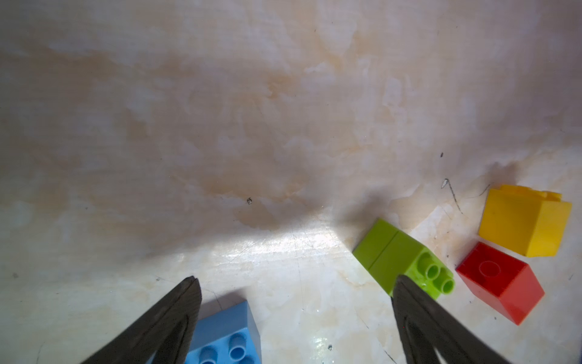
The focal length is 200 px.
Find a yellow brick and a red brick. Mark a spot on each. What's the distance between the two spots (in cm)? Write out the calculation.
Yellow brick: pixel (523, 220), depth ≈ 14.5 cm
Red brick: pixel (500, 283), depth ≈ 14.9 cm
Gap across the image ≈ 4.6 cm
Depth gap = 14.9 - 14.5 = 0.4 cm
Straight-line distance = √(gap across the image² + depth gap²) = √(4.6² + 0.4²) = 4.6 cm
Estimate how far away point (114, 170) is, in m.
0.101
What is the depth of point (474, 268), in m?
0.164
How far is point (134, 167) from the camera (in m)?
0.103
